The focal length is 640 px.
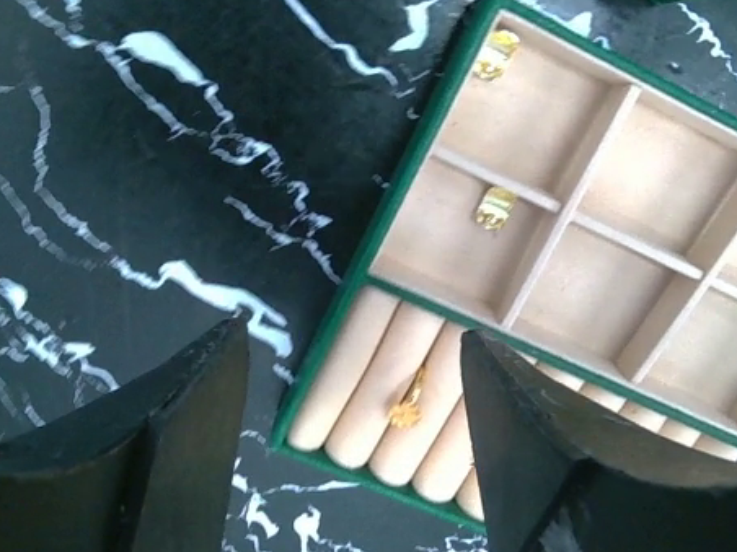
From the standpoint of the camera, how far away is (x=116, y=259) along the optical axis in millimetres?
213

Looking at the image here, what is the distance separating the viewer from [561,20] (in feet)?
0.62

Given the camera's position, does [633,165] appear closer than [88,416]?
No

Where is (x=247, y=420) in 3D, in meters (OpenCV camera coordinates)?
(-0.044, 0.053, 0.232)

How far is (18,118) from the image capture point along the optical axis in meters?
0.20

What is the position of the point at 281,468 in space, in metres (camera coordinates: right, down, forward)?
(-0.032, 0.072, 0.238)

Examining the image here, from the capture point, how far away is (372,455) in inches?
8.62

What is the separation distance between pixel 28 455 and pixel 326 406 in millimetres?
141

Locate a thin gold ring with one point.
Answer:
(413, 399)

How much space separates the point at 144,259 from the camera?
21.3cm

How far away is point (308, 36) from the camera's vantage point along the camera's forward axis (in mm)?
191

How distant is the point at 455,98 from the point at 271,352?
107mm

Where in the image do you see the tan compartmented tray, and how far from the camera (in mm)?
(657, 171), 199 mm

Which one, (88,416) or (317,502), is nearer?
(88,416)

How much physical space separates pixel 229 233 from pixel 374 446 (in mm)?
86

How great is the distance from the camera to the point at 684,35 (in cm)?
19.1

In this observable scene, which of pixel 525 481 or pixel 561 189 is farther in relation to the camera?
pixel 561 189

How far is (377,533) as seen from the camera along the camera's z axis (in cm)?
24.8

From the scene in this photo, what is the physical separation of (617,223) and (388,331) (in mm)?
81
